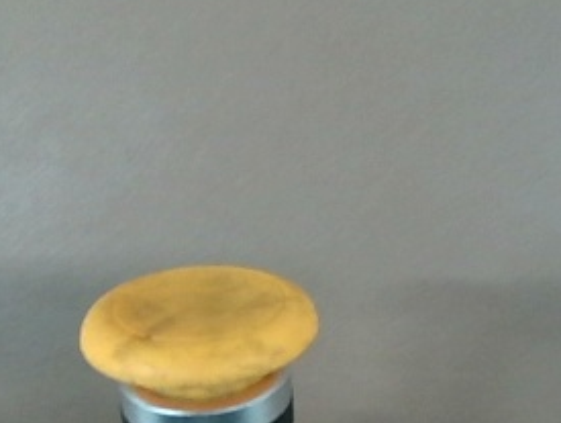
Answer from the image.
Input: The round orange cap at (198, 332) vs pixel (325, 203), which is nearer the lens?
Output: round orange cap at (198, 332)
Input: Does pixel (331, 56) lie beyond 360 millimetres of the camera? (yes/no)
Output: No.
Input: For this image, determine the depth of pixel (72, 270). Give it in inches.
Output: 9.4
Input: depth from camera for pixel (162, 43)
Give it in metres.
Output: 0.236
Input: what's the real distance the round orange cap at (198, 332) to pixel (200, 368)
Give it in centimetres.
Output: 0.7
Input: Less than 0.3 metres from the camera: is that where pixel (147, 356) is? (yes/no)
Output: Yes.
